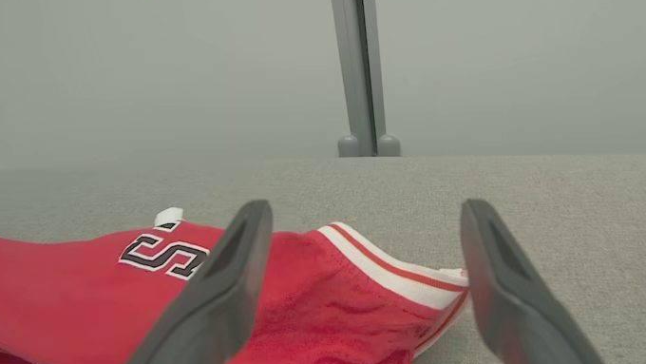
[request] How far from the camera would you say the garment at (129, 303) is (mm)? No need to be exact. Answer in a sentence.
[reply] Along the camera's viewing axis, the garment at (129, 303) is 281 mm out.
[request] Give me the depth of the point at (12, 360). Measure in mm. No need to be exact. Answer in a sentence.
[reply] From the lens, the point at (12, 360) is about 292 mm away.
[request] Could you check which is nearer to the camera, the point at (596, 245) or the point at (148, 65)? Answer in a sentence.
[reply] Between the point at (596, 245) and the point at (148, 65), the one closer to the camera is the point at (596, 245).
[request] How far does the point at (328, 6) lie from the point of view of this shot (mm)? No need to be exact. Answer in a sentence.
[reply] By my estimate, the point at (328, 6) is 727 mm from the camera.
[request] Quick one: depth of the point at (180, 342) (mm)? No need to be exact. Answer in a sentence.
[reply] The point at (180, 342) sits 72 mm from the camera.
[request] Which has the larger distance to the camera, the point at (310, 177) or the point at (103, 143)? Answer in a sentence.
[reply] Checking the point at (310, 177) against the point at (103, 143), the farther from the camera turns out to be the point at (103, 143).
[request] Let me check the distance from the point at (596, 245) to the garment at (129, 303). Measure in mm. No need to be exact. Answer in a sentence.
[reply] Measured in 3D, the distance from the point at (596, 245) to the garment at (129, 303) is 308 mm.
